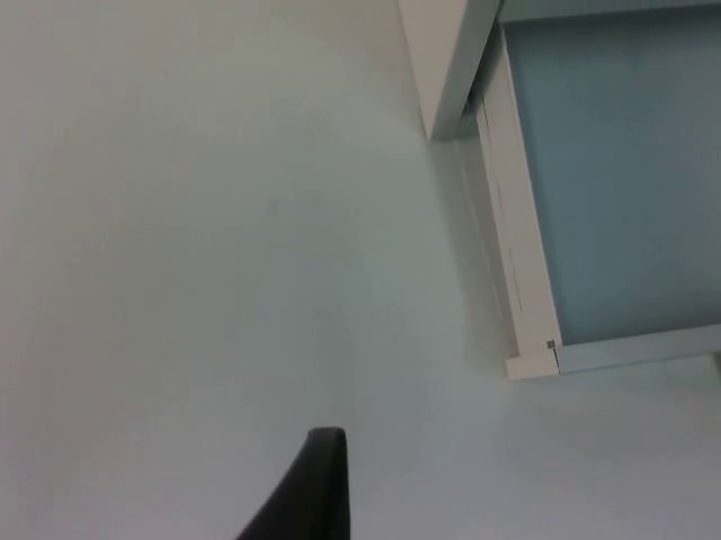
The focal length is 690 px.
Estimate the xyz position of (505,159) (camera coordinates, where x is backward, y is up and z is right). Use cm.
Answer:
(-35.5, 6.3, 7.2)

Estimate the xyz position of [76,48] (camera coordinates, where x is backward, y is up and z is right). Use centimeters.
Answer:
(-42.0, 14.1, -17.4)

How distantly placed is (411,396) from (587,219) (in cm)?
14.6

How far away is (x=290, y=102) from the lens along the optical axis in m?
0.416

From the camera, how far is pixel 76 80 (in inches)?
16.25

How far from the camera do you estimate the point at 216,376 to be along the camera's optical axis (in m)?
0.359

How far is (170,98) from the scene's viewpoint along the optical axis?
1.352 feet

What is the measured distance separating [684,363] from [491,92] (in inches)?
7.00

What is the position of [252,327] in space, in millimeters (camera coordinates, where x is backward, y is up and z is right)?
(-368, -24, -60)

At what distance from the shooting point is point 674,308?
0.384 m

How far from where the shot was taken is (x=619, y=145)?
416 mm

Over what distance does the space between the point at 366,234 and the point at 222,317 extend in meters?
0.092

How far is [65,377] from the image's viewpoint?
355mm

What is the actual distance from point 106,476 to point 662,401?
0.938ft

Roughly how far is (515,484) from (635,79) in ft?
0.740

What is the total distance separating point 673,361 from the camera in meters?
0.374

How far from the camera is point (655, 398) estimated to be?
0.367m

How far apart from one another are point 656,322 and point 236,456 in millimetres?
235

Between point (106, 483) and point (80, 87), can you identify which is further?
point (80, 87)

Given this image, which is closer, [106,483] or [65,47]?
[106,483]
